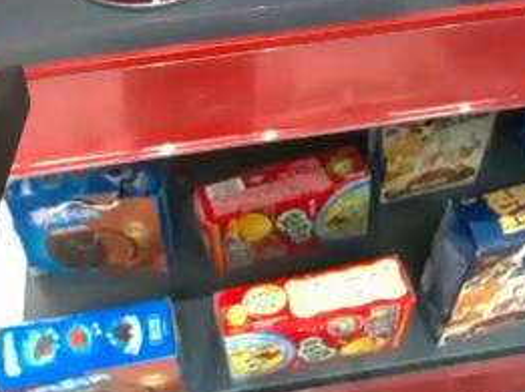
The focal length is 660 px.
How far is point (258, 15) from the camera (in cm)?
21.0
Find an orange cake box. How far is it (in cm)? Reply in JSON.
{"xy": [304, 318], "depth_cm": 44.4}
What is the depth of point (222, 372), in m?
0.48
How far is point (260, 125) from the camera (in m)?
0.22
